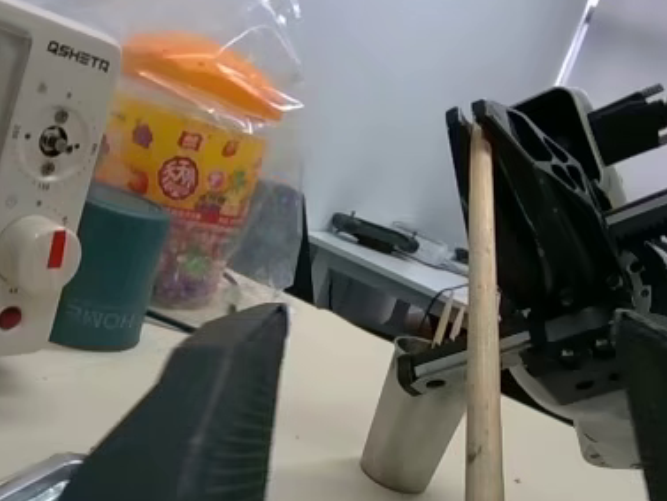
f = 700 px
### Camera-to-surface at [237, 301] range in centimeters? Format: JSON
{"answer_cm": 65.0}

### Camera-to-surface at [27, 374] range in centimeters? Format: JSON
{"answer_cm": 41.5}

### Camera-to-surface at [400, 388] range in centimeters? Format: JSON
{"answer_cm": 41.9}

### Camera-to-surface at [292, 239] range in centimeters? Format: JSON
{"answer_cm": 69.3}

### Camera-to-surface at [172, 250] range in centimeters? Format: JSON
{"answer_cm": 58.7}

